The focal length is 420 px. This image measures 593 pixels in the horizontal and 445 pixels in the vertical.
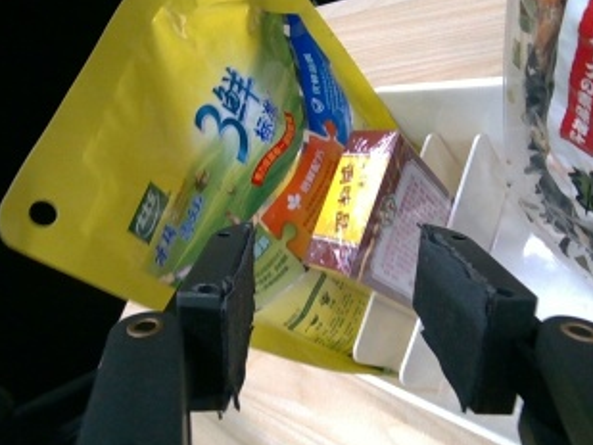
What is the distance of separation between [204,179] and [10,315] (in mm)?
946

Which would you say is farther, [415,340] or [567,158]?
[415,340]

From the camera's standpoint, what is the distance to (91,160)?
110mm

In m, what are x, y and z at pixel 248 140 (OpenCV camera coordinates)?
(-0.018, -0.030, 0.155)

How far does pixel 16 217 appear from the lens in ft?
0.32

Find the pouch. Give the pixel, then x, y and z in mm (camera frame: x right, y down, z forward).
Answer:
(177,139), at (-40, -28, 138)

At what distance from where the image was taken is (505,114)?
0.17m

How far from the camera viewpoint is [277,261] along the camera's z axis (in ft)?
0.54

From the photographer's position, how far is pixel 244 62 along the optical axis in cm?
15.1

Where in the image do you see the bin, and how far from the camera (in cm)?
[453, 89], 18.8 cm

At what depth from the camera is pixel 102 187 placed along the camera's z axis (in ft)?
0.37

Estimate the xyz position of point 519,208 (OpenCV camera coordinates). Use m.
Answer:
(0.119, -0.008, 0.222)

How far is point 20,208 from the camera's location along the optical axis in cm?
9.7

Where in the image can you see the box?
[379, 215]

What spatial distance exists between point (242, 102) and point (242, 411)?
0.795 feet

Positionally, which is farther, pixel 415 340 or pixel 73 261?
pixel 415 340

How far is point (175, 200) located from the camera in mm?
137

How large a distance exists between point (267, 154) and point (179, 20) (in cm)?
5.4

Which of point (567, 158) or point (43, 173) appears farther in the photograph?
point (567, 158)

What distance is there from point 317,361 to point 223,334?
12.4 cm
